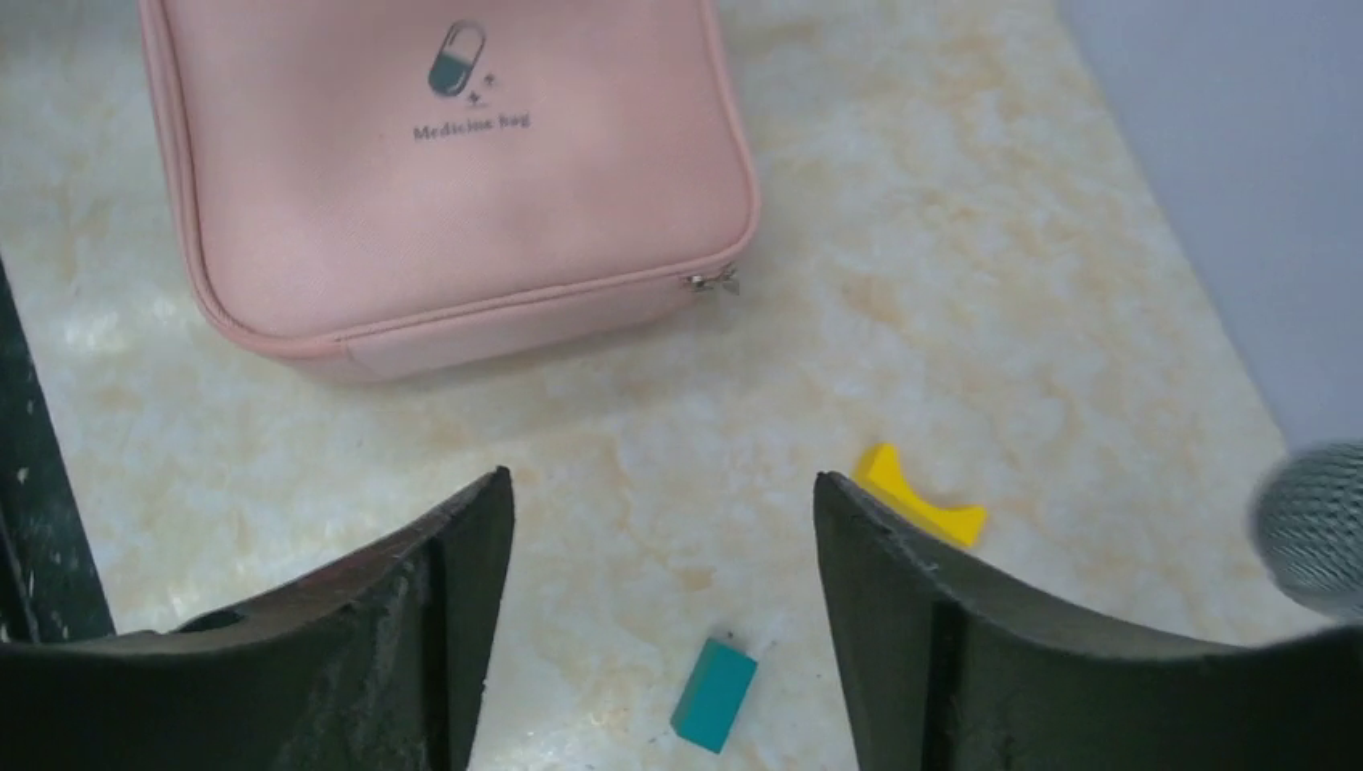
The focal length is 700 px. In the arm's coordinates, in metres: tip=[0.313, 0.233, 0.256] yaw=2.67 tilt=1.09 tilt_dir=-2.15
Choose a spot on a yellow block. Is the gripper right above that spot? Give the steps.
Yellow block: at (953, 522)
Going straight down, the gripper lands at: (582, 520)
Error right in the image ~ 0.212 m
Error up in the image ~ -0.001 m
Image right, in the arm's axes = (cos(yaw), sin(yaw)) = (cos(2.67), sin(2.67)) = (-0.891, 0.454)
Image up, in the arm's axes = (-sin(yaw), cos(yaw)) = (-0.454, -0.891)
Move = error right * image right + error up * image up = 0.212 * (-0.891, 0.454) + (-0.001) * (-0.454, -0.891) = (-0.188, 0.097) m
Target = tip + move = (0.313, 0.233) + (-0.188, 0.097) = (0.125, 0.330) m
Distance to move = sqrt((-0.188)**2 + 0.097**2) = 0.212 m
Lined up (within 0.02 m)? 0.212 >= 0.02, so no
